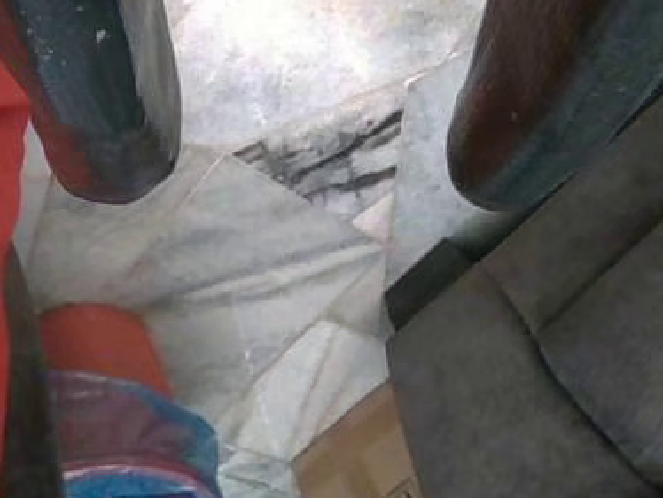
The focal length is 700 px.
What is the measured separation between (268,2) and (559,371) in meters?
0.481

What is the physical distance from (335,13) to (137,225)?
330 millimetres

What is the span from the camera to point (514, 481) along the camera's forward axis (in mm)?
755

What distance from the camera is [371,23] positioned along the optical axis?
73.0 centimetres

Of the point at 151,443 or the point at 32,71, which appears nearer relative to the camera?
the point at 32,71

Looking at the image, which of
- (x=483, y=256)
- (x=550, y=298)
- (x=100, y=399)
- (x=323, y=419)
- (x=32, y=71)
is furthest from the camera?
(x=323, y=419)

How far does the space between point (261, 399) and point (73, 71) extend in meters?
1.042

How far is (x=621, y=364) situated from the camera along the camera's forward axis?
69.8cm

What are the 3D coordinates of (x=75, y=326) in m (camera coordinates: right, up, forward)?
(-0.303, -0.093, 0.806)

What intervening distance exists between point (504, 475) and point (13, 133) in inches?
23.16

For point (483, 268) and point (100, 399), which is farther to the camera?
point (483, 268)

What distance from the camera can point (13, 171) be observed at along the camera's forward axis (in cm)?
45.7

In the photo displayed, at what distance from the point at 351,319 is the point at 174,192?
13.82 inches

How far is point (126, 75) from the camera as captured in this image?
0.206ft

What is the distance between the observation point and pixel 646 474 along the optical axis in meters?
0.678

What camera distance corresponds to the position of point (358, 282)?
97.3cm

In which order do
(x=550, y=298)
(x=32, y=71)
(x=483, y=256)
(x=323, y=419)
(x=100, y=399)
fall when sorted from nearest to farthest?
1. (x=32, y=71)
2. (x=100, y=399)
3. (x=550, y=298)
4. (x=483, y=256)
5. (x=323, y=419)

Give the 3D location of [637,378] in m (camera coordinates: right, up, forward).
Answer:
(0.279, -0.118, 0.684)

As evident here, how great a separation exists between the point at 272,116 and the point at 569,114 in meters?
0.707

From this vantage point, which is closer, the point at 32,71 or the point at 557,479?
the point at 32,71

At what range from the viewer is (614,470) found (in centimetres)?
69.4

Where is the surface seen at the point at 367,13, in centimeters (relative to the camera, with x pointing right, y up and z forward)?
(3.8, 24.7, 72.1)

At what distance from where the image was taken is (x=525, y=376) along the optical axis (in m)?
0.792
